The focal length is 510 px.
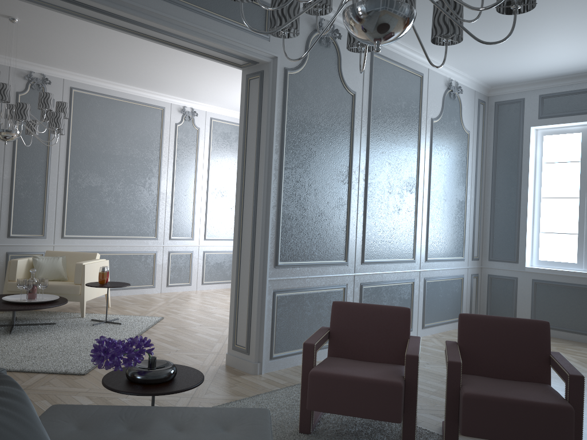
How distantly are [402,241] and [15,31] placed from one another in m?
4.14

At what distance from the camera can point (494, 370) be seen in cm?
262

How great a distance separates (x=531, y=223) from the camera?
18.6 feet

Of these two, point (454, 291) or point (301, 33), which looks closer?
point (301, 33)

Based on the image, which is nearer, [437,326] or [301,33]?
[301,33]

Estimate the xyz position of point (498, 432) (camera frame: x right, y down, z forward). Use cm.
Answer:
(87, 95, 217)

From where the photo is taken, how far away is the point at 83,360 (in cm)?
363

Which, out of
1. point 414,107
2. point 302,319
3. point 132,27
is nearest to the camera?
point 132,27

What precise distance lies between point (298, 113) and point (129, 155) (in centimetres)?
368

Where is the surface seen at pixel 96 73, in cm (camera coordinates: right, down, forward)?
(-237, -165, 611)

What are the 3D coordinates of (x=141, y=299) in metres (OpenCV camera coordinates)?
(-1.94, 1.12, 6.47)

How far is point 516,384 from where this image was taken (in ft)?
8.03

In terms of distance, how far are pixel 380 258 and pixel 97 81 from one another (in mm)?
4245

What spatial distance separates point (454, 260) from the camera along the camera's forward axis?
17.9 feet

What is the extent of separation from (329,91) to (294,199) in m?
0.93

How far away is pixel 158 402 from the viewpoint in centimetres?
292

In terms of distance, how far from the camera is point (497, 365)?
2.62m

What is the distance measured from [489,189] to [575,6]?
254 cm

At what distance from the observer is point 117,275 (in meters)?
6.63

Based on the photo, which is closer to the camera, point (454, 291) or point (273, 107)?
point (273, 107)

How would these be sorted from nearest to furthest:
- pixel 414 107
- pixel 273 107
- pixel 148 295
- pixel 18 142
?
pixel 273 107 < pixel 414 107 < pixel 18 142 < pixel 148 295

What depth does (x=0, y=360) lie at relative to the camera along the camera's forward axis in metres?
3.55

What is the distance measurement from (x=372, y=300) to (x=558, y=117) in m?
2.93
